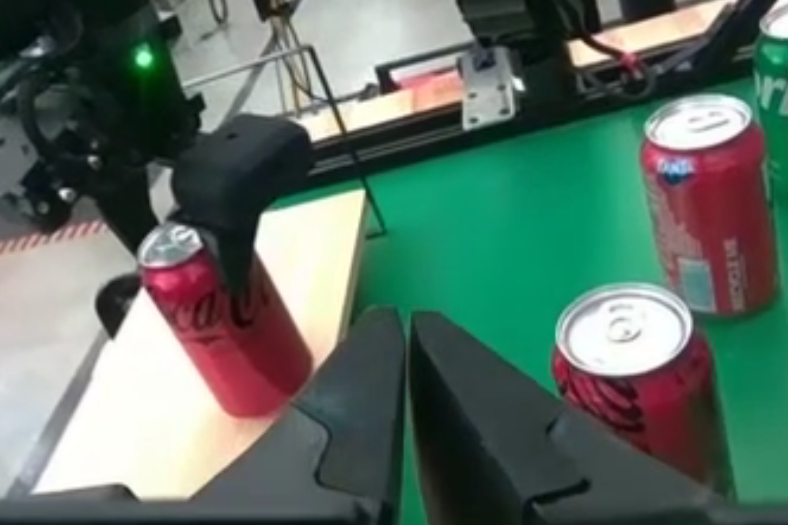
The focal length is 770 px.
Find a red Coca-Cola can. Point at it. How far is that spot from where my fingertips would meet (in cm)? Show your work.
Where the fingertips would meet: at (405, 341), depth ≈ 11.0 cm
Red Coca-Cola can: at (236, 326), depth ≈ 43.2 cm
Forward = object depth − fingertip depth = 43.2 − 11.0 = 32.2 cm
Right of the fingertips ≈ -6.5 cm
Down from the fingertips ≈ 4.8 cm
Total distance = √(forward² + right² + down²) = √(32.2² + (-6.5)² + 4.8²) = 33.2 cm
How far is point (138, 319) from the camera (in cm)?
61.6
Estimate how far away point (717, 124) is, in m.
0.413
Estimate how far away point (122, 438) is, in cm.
50.1
